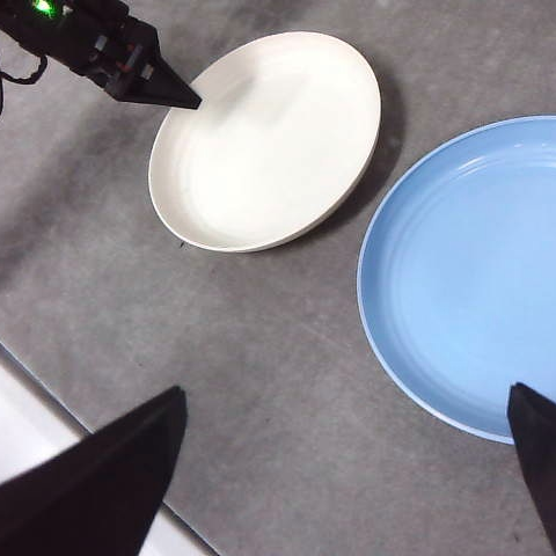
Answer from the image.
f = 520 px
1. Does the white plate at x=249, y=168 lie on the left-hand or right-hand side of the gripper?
left
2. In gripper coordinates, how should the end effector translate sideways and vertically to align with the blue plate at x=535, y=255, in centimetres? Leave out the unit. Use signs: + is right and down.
[11.5, 3.2]
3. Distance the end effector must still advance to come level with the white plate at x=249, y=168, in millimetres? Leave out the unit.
327
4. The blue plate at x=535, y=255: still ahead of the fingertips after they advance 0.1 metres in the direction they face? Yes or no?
yes
